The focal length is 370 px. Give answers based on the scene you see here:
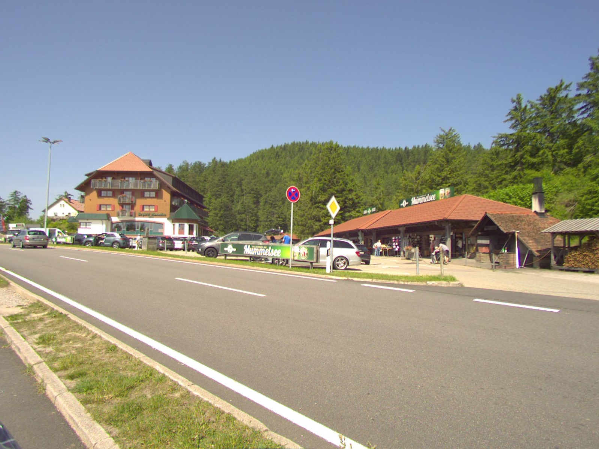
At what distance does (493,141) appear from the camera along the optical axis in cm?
6352

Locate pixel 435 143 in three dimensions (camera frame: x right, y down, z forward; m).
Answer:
(24.77, -14.45, 70.23)

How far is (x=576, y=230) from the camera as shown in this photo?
21.1 m

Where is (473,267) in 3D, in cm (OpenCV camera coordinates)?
(1131, 270, 2524)

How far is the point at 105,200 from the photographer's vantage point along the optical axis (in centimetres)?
7629

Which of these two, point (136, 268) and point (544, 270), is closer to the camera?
point (136, 268)

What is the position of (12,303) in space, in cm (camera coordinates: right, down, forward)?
(-592, 158, 729)

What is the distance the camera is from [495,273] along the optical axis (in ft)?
70.3

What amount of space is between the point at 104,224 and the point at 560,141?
80329 mm

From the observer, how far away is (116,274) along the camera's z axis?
469 inches

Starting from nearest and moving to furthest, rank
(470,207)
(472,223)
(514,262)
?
(514,262) → (472,223) → (470,207)

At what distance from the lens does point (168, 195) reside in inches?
3036

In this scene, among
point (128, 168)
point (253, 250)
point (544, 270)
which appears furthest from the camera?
point (128, 168)

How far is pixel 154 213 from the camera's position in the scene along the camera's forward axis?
3018 inches

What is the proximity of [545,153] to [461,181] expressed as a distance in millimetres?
14237

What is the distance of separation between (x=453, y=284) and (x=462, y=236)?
2384 cm

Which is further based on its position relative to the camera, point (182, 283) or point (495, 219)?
point (495, 219)

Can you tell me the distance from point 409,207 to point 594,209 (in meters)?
21.5

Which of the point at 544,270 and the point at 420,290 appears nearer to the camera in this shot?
the point at 420,290

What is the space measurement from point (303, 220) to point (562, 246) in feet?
159

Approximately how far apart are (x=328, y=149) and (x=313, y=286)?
211 feet

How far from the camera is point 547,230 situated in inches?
903

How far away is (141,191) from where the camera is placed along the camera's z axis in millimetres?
76786
